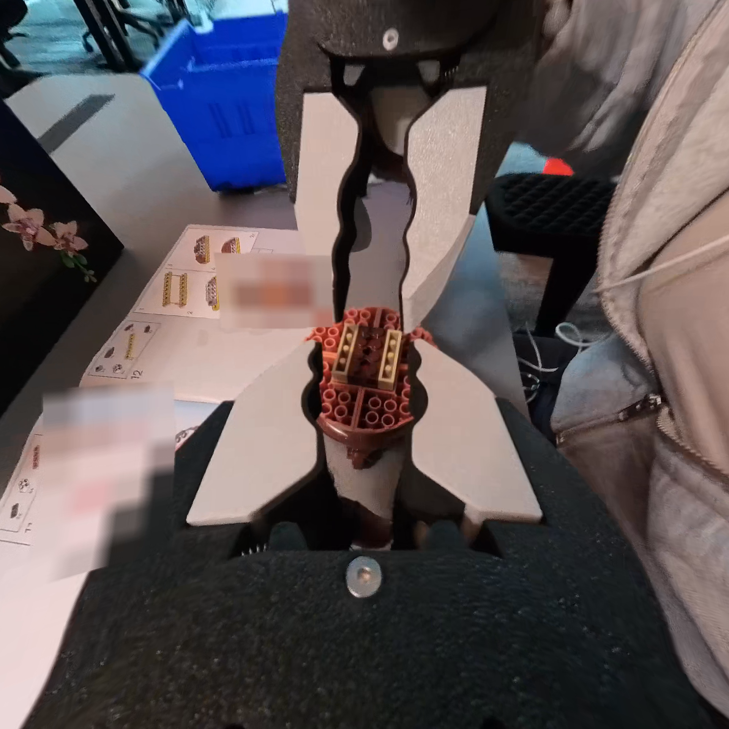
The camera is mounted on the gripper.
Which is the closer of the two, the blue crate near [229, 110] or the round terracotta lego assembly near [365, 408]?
the round terracotta lego assembly

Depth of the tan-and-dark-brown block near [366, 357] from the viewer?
roughly 16.0 cm

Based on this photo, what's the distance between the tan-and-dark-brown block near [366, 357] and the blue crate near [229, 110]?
roughly 28.6 cm

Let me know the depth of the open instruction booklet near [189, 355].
roughly 24.1 cm

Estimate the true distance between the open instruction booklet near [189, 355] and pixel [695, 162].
roughly 31.2 cm

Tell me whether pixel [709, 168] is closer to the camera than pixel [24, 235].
yep

